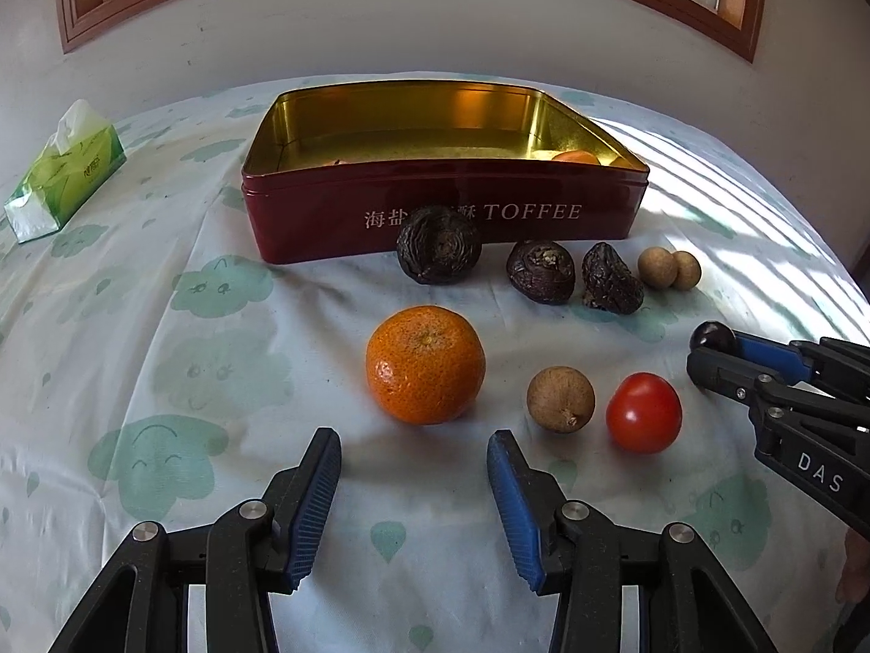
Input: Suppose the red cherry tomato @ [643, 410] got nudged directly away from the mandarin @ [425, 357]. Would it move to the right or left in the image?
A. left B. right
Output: B
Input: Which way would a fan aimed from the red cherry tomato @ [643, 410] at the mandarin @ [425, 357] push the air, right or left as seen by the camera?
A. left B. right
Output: A
